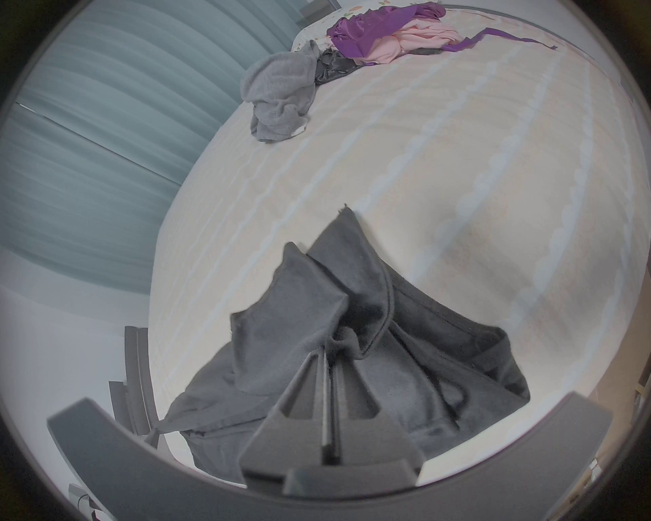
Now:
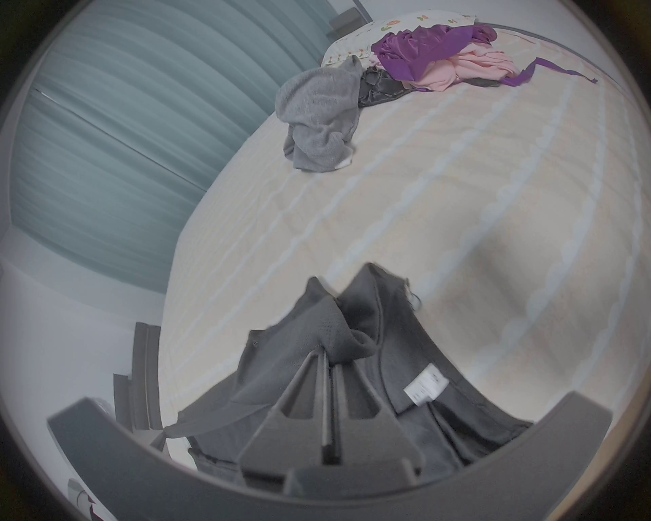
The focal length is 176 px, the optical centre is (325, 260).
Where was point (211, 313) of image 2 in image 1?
[191, 285]
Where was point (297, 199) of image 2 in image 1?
[261, 166]
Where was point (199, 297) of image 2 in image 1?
[180, 275]
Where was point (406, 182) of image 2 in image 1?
[346, 135]
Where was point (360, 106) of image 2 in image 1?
[317, 84]
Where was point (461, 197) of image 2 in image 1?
[390, 136]
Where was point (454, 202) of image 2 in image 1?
[383, 141]
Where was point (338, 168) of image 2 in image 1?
[294, 135]
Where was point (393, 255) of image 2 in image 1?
[333, 189]
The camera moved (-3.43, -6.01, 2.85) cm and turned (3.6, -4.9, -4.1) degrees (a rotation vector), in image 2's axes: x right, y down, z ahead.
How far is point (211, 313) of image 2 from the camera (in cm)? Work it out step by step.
Same point in image 1: (191, 285)
Lens distortion: too large to triangulate
Estimated depth ≈ 34.3 cm
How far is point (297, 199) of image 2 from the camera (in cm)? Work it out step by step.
Same point in image 1: (261, 166)
Lens distortion: too large to triangulate
Estimated depth ≈ 27.9 cm
